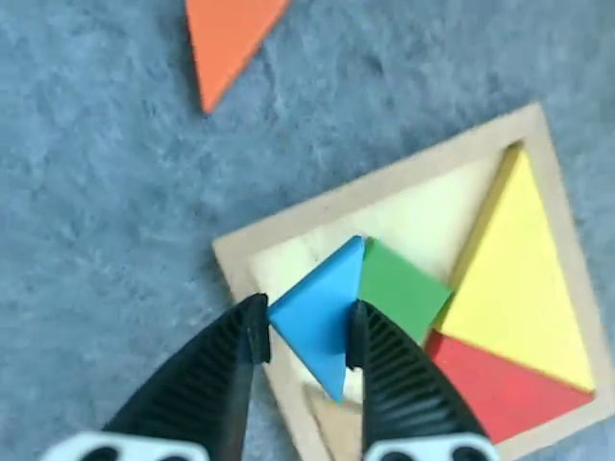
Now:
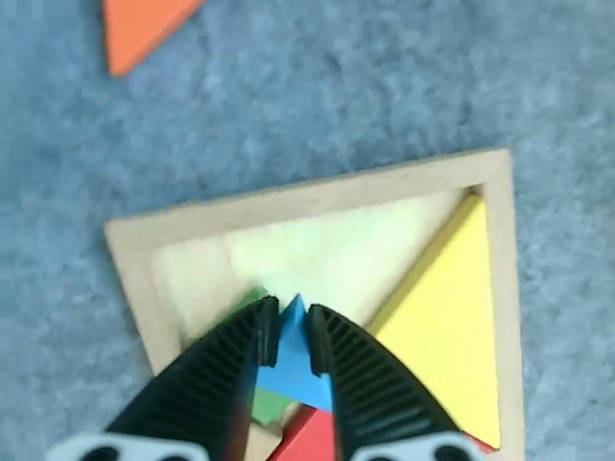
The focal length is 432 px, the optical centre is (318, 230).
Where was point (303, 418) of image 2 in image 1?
hidden
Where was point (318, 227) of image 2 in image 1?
[387, 209]
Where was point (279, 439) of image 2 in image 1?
hidden
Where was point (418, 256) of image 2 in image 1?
[480, 217]
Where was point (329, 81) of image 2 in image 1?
[370, 81]
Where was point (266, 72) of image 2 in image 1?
[319, 87]
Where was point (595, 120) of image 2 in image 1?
[604, 66]
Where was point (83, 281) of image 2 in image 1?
[194, 304]
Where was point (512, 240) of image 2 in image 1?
[561, 183]
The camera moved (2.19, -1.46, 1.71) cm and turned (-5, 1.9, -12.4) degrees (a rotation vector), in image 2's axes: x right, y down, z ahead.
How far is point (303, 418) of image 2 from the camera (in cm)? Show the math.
Same point in image 1: hidden, so can't triangulate
Depth by eye ~ 14.8 cm
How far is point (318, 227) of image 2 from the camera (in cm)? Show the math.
Same point in image 1: (387, 209)
Lens distortion: small
Without the rotation = (387, 209) rotated by (5, -1.9, 12.4) degrees = (380, 185)
Shift in x = 380 - 318 = 62 px
Pixels from centre = 380 - 318 = 62 px
Depth = (focal length * move right - pixels from centre * move ahead) / shift = (432 * 2.19 - 62 * 1.71) / 62 = (946.08 - 106.02) / 62 = 840.06 / 62 = 13.5 cm
